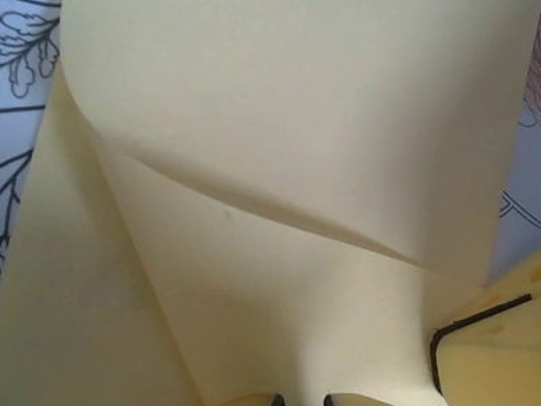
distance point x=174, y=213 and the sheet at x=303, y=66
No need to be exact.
4 centimeters.
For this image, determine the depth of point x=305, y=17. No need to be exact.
10 centimeters.
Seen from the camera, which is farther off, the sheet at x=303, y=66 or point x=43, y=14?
The sheet at x=303, y=66.
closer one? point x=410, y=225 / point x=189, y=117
Point x=189, y=117.
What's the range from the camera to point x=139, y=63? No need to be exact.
8 centimeters.
